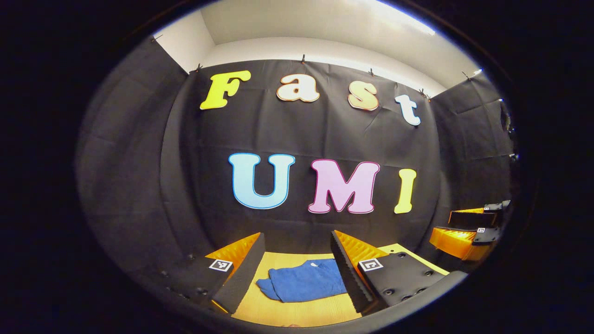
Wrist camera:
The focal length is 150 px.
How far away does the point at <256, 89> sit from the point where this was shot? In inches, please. Maybe 29.8 inches.
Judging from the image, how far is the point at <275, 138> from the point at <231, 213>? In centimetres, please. About 52.7 centimetres.
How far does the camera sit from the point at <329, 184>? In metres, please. It's roughly 0.735 metres from the lens.
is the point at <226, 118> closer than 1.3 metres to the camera Yes.
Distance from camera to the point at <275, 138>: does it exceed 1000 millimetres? No.
